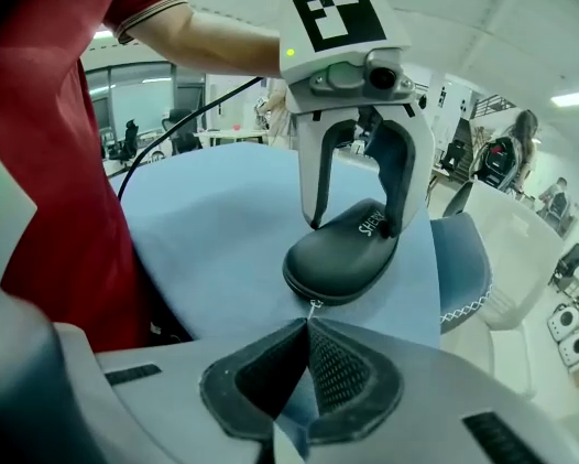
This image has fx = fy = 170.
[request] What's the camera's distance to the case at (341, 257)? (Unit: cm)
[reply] 12.7
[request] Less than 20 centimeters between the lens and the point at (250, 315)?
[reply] yep
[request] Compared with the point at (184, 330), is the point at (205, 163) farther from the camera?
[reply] yep
